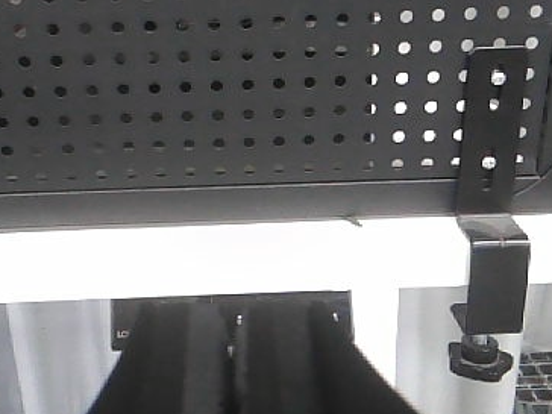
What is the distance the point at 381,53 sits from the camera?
1.249 ft

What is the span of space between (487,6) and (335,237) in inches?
5.58

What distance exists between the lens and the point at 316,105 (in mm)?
392

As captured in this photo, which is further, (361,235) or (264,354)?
(361,235)

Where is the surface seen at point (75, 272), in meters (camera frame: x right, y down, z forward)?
(-0.107, 0.035, 0.398)

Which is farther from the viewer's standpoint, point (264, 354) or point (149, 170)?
point (149, 170)

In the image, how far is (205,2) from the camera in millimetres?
362

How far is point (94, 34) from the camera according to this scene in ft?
1.199

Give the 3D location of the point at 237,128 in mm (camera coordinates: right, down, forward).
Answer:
(-20, -42, 393)

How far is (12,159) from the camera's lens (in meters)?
0.393

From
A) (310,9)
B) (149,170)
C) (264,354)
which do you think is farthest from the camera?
(149,170)

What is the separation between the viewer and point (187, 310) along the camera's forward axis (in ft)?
0.361

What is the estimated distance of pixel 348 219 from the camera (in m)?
0.422

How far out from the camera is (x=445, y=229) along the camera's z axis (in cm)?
41.1

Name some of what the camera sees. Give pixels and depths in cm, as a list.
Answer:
- clamp bracket [492, 191]: 41.4 cm

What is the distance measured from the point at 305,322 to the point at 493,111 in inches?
12.43

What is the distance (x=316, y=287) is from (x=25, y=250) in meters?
0.158

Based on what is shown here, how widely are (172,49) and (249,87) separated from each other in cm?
4.5
